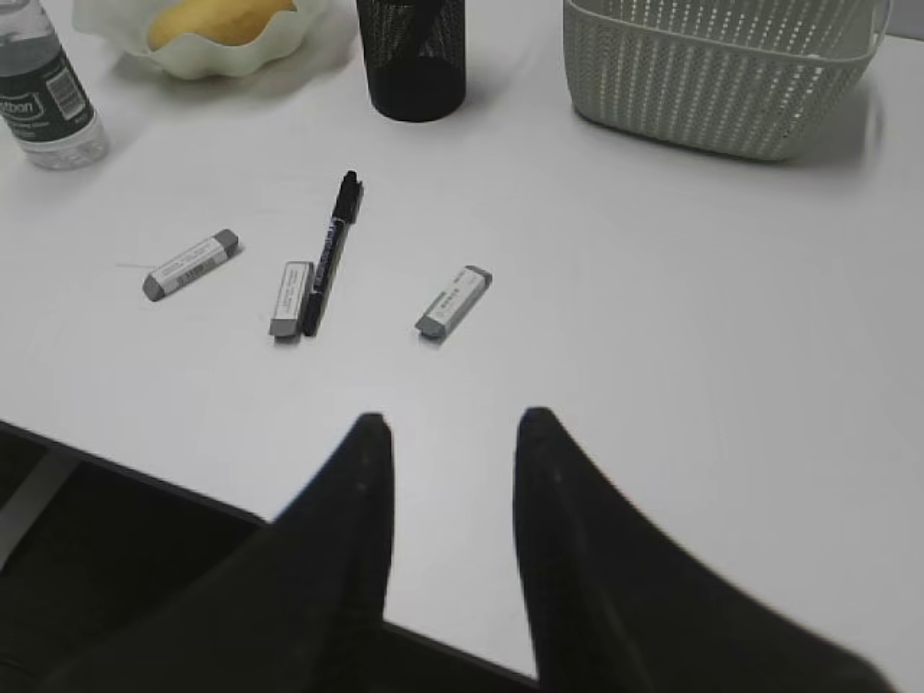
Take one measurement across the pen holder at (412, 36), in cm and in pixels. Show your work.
Actual size ≈ 7.1 cm
Edge pixels: (365, 61), (463, 60)
Size in the image = √((463 - 365)² + (61 - 60)²) = 98 px
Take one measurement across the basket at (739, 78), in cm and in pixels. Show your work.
Actual size ≈ 18.3 cm
Edge pixels: (568, 80), (858, 80)
Size in the image = 858 - 568 = 290 px
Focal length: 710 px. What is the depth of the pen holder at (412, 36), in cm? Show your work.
Depth = focal length · actual size / size in the image = 710 · 7.1 / 98 = 51.4 cm
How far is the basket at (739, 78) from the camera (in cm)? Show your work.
Depth = focal length · actual size / size in the image = 710 · 18.3 / 290 = 44.8 cm
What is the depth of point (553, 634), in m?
0.091
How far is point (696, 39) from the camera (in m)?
0.433
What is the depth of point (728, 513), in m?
0.340
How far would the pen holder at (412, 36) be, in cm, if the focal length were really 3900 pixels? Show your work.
Depth = focal length · actual size / size in the image = 3900 · 7.1 / 98 = 282.6 cm
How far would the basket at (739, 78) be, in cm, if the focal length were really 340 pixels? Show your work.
Depth = focal length · actual size / size in the image = 340 · 18.3 / 290 = 21.5 cm
